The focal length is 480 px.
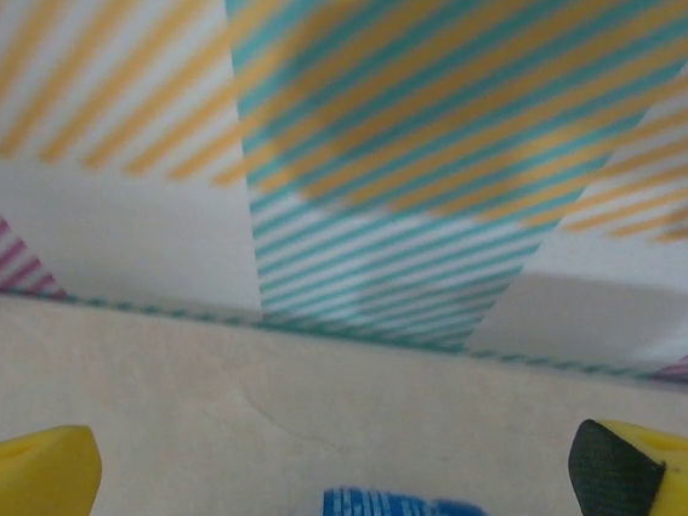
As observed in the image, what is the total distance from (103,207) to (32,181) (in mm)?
21

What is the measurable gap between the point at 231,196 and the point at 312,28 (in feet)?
0.190

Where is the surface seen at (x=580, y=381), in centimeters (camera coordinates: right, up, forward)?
(9.7, -5.1, 19.7)

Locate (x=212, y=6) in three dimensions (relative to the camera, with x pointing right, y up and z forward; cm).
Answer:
(-2.4, 4.7, 8.9)

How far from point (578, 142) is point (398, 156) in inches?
1.59

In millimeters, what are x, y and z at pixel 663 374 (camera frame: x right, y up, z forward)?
(140, -51, 211)

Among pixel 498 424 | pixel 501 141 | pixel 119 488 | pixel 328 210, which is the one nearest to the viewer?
pixel 501 141

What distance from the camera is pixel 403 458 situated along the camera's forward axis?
0.572 feet

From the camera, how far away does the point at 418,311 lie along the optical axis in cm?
18.5

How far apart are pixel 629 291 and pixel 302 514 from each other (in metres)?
0.134

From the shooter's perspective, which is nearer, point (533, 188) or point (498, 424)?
point (533, 188)

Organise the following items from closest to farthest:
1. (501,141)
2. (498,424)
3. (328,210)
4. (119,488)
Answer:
1. (501,141)
2. (328,210)
3. (119,488)
4. (498,424)

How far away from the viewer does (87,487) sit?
8.7 centimetres

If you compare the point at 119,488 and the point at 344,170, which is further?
the point at 119,488

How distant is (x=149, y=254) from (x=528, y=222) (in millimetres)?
125

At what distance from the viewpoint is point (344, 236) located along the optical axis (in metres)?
0.148

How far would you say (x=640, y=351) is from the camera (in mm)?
198

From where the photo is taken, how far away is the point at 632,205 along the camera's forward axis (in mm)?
126

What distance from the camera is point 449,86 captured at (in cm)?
10.0

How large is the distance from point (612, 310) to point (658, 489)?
113mm

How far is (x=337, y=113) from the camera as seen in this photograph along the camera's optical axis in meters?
0.108

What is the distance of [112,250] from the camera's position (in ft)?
0.552

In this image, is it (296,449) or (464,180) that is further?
(296,449)
